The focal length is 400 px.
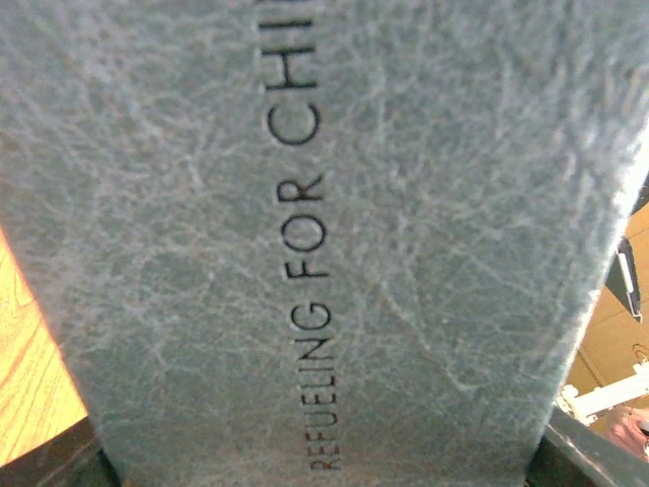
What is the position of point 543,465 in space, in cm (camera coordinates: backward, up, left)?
(-6.4, -3.6, -3.6)

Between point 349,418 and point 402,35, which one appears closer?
point 402,35

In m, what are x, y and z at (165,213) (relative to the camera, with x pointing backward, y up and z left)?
(-0.047, 0.004, 0.019)

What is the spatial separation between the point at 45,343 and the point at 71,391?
4.1cm

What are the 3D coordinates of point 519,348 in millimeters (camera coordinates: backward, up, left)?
(-57, -15, -29)

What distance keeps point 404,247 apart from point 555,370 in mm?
33

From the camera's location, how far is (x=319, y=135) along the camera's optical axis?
0.140 ft

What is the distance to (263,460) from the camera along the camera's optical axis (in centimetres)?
6.5

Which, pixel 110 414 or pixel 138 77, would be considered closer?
pixel 138 77

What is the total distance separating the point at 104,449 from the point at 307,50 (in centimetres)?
6.7

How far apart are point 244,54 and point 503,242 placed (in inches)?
1.46

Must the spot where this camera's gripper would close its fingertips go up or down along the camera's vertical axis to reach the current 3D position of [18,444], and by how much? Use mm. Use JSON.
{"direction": "down", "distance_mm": 93}

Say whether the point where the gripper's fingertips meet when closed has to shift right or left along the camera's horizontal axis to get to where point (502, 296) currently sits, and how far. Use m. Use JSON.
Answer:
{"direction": "right", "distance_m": 0.023}

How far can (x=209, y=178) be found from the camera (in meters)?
0.045

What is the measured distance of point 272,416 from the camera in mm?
61

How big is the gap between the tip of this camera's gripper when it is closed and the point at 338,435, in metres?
0.032

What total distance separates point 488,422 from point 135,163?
2.45 inches

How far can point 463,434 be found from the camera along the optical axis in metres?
0.061

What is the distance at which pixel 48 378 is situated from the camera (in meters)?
0.284

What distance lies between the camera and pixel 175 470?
53 mm

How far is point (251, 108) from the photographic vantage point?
4.1 cm

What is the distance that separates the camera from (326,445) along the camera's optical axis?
0.064 meters

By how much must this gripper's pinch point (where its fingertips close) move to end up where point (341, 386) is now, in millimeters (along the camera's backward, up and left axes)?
(35, 13, -2)
